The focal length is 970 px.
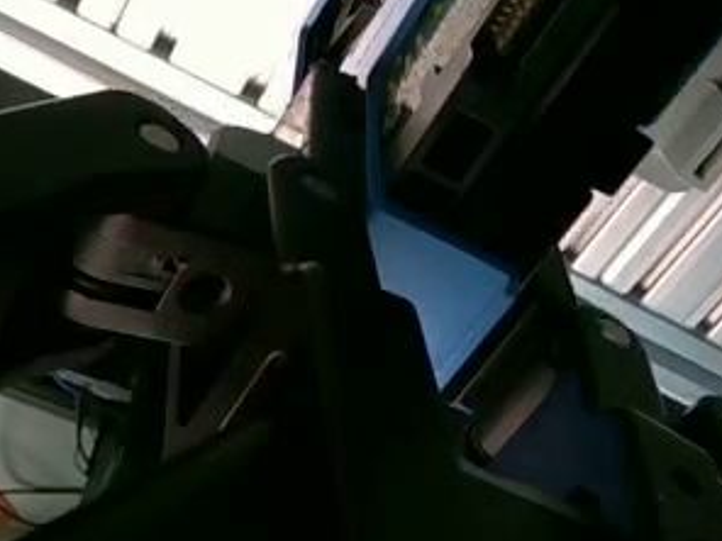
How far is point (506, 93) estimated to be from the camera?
119 millimetres

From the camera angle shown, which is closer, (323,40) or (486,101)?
(486,101)

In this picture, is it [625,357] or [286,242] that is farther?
[625,357]

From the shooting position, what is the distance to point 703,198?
16.46 inches

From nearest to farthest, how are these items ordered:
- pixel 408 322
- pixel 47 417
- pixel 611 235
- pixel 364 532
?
pixel 364 532, pixel 408 322, pixel 611 235, pixel 47 417

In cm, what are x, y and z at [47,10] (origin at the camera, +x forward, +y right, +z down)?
(37.2, -12.2, -10.1)

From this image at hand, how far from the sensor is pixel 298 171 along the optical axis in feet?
0.38

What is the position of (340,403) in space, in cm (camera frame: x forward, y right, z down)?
(8.2, -0.2, 1.1)

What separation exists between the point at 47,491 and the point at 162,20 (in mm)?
1212

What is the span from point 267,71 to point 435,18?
0.834ft

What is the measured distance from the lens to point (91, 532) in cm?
6.8

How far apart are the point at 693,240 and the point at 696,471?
13.88 inches

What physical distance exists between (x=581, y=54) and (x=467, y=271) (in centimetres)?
3.2

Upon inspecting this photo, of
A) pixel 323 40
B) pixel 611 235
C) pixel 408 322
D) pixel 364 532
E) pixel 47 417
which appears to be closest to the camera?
pixel 364 532

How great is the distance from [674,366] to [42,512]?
122.9cm

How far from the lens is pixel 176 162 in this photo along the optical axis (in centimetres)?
10.6

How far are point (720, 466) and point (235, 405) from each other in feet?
0.20

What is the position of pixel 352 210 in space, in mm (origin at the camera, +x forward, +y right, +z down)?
(113, -1, -7)

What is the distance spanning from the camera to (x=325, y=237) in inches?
4.12

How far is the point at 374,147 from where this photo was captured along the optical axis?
0.448 feet

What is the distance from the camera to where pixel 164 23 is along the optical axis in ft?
1.23

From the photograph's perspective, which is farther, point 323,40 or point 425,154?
point 323,40

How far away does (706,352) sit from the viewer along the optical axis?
0.46 metres
